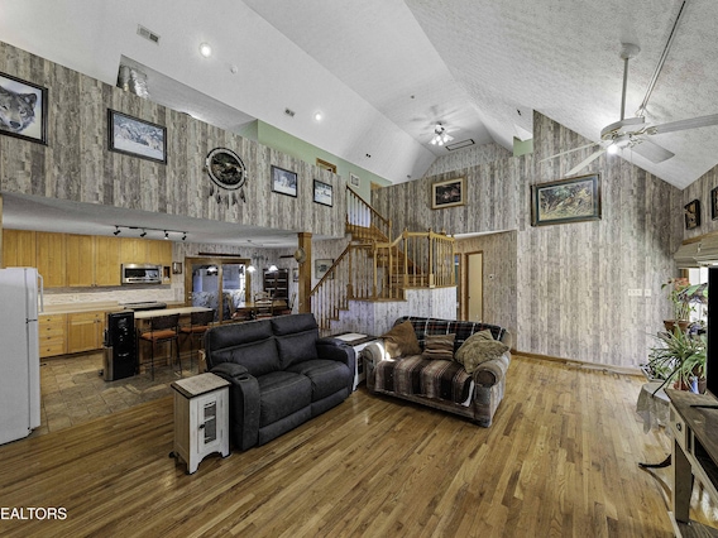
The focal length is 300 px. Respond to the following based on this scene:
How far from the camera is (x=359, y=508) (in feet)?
6.60

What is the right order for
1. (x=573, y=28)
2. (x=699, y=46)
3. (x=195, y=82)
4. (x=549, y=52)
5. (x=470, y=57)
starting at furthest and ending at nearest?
1. (x=195, y=82)
2. (x=470, y=57)
3. (x=549, y=52)
4. (x=573, y=28)
5. (x=699, y=46)

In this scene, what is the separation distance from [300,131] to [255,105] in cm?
113

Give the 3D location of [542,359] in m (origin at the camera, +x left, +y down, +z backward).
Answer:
(-3.30, 1.62, -5.42)

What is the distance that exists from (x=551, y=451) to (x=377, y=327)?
252cm

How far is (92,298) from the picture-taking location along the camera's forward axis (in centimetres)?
614

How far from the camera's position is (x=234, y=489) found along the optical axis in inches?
85.8

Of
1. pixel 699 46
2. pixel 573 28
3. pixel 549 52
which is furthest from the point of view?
pixel 549 52

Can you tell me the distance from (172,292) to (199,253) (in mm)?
1131

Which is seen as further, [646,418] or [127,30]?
[127,30]

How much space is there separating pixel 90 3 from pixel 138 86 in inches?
33.8

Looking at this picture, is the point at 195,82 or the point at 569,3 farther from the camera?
the point at 195,82

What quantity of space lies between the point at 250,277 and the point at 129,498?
7.49m

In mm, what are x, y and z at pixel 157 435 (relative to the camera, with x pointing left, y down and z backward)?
(1931, 1594, -2902)

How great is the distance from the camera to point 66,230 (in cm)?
523

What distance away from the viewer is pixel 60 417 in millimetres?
3220

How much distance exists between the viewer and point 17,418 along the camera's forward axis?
276 cm

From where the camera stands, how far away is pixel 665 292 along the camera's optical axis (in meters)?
4.55

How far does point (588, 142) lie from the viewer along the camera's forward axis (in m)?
5.02

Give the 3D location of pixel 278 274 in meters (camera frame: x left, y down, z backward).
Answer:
(2.55, 0.18, -9.66)

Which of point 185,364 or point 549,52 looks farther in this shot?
point 185,364

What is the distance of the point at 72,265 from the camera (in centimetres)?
570

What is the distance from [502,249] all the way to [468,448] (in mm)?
4389
